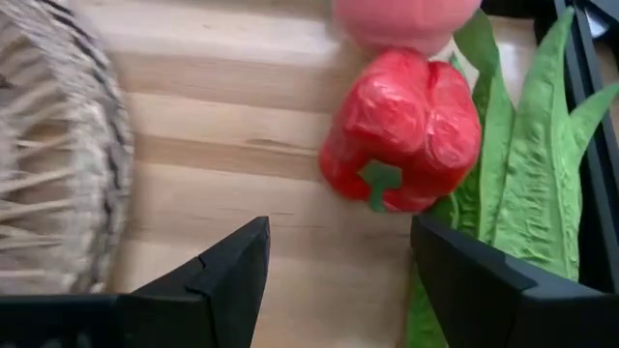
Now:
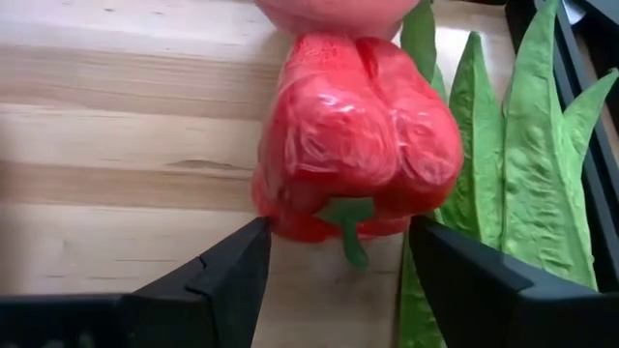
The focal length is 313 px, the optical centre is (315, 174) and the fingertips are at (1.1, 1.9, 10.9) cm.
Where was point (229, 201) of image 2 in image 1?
[288, 170]
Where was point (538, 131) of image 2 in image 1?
[539, 127]
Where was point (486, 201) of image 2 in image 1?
[489, 180]
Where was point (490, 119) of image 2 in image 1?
[502, 117]
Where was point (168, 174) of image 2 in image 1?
[246, 149]
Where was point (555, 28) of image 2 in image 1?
[572, 41]
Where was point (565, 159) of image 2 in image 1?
[562, 151]
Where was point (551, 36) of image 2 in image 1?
[561, 48]
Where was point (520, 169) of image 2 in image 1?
[521, 156]
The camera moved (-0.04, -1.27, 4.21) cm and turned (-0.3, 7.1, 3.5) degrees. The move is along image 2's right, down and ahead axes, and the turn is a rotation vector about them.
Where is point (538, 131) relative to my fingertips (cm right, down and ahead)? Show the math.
Same point in image 1: (539, 127)
Lens distortion: small
Corrected for the turn = (539, 127) rotated by (0.3, -7.1, -3.5) degrees = (482, 117)
Parallax in x = 482 - 538 = -56 px
Pixels from centre = 482 - 315 = 167 px
Depth = (focal length * move right - pixels from centre * move ahead) / parallax = (313 * (-0.04) - 167 * 4.21) / (-56) = (-12.52 - 703.07) / (-56) = -715.59 / (-56) = 12.8 cm
Right of the camera = (x - centre x) * depth / focal length = (538 - 315) * 12.8 / 313 = 9.1 cm
Down from the camera = (y - centre y) * depth / focal length = (131 - 174) * 12.8 / 313 = -1.8 cm
Offset = (right, down, depth) - fingertips = (9.1, -1.8, 12.8) - (1.1, 1.9, 10.9) = (8.0, -3.7, 1.9) cm
Would closing now pinch that exact spot? no
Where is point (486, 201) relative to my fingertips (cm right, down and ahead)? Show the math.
Same point in image 1: (489, 180)
Lens distortion: small
Corrected for the turn = (489, 180) rotated by (0.3, -7.1, -3.5) degrees = (441, 169)
Parallax in x = 441 - 486 = -45 px
Pixels from centre = 441 - 315 = 126 px
Depth = (focal length * move right - pixels from centre * move ahead) / parallax = (313 * (-0.04) - 126 * 4.21) / (-45) = (-12.52 - 530.46) / (-45) = -542.98 / (-45) = 12.1 cm
Right of the camera = (x - centre x) * depth / focal length = (486 - 315) * 12.1 / 313 = 6.6 cm
Down from the camera = (y - centre y) * depth / focal length = (201 - 174) * 12.1 / 313 = 1.0 cm
Offset = (right, down, depth) - fingertips = (6.6, 1.0, 12.1) - (1.1, 1.9, 10.9) = (5.5, -0.9, 1.2) cm
Would closing now pinch that exact spot? no
